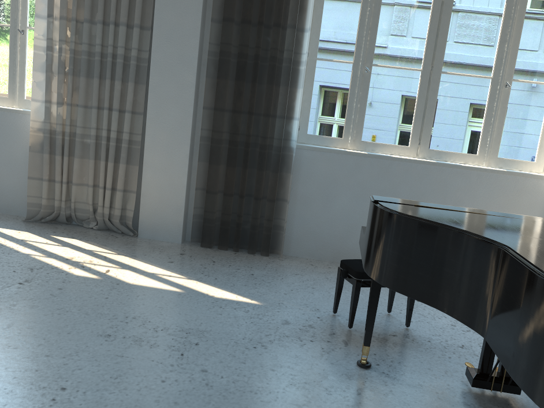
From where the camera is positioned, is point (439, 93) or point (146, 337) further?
point (439, 93)

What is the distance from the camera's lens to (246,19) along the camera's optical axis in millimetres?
3867

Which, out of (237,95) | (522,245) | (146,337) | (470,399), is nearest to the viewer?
(522,245)

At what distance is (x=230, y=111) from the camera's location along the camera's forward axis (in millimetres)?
4104

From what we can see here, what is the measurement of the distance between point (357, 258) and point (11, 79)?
3.32 meters

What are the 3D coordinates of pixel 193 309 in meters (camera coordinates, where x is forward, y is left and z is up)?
(2.88, 0.44, -0.59)

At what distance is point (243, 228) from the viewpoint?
4239mm

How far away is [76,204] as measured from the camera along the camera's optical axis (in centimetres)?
433

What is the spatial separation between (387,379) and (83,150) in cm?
310

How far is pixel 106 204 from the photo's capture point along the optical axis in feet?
13.9

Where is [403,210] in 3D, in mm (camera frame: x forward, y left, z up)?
(1992, -514, -25)

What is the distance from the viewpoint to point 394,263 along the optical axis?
1.94 m

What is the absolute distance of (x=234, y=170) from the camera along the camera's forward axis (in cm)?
406

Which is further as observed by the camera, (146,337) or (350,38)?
(350,38)

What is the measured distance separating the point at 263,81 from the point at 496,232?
2674 mm

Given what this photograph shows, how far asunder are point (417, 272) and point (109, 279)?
2.05m

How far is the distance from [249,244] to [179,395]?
2.17 metres

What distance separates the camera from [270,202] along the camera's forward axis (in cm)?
406

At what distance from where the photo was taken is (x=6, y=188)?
4.48 meters

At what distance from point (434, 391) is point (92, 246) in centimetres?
265

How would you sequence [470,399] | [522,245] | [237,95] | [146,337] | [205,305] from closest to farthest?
1. [522,245]
2. [470,399]
3. [146,337]
4. [205,305]
5. [237,95]

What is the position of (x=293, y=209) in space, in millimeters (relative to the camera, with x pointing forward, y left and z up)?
(4180, -177, -47)

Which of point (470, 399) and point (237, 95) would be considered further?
point (237, 95)
